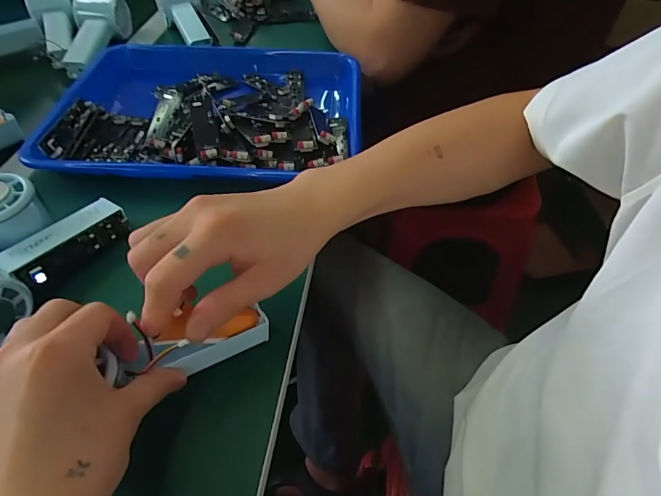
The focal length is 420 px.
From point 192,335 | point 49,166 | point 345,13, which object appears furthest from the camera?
point 345,13

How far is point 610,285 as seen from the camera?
291 mm

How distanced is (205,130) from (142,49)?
22.0 centimetres

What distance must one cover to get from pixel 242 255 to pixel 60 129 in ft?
1.065

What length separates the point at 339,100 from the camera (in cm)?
56.0

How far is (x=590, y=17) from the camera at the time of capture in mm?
630

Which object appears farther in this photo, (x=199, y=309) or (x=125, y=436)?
(x=199, y=309)

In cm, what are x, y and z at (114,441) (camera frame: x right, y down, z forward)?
(-10.7, 9.6, 20.7)

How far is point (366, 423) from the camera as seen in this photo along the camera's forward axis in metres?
0.751

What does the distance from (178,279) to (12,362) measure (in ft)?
0.265

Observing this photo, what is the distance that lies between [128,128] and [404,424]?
0.458 meters

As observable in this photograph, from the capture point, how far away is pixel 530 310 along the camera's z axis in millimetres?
1023

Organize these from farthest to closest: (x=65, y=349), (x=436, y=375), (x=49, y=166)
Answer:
(x=436, y=375), (x=49, y=166), (x=65, y=349)

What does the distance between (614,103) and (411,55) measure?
0.296 m

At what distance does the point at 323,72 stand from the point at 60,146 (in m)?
0.318

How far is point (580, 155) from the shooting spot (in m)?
0.305

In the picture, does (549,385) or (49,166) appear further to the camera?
(49,166)

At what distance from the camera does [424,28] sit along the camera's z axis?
483 mm

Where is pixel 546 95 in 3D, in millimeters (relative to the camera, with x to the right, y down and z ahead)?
(178, -126, 342)

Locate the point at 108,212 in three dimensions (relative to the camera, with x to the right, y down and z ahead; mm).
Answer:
(-192, -31, 359)

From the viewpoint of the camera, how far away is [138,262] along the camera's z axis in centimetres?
24.7

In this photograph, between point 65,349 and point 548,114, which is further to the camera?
point 548,114

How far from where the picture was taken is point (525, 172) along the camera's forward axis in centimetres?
38.9
